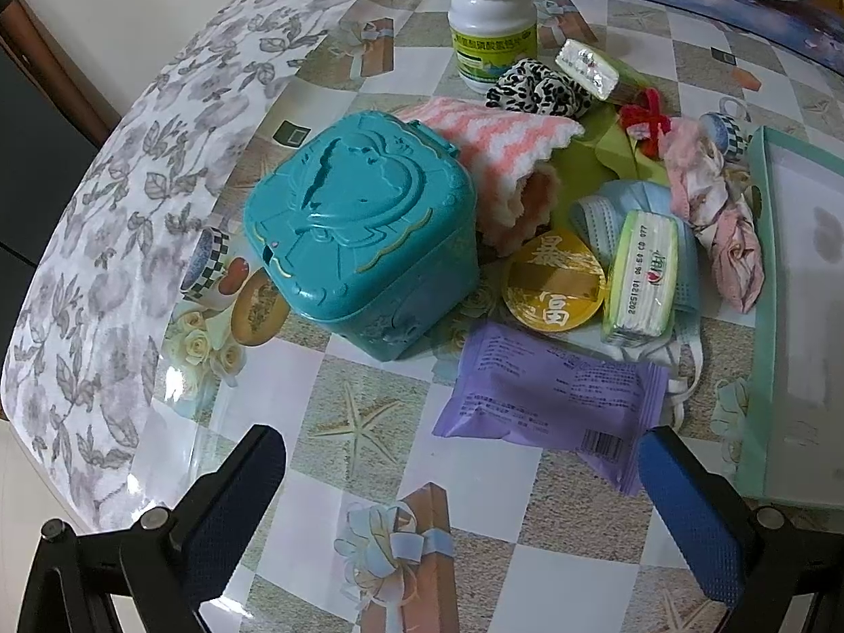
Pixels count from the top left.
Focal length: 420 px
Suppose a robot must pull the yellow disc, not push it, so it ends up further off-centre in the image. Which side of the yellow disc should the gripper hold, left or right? right
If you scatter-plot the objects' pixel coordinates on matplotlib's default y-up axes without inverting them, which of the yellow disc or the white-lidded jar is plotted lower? the white-lidded jar
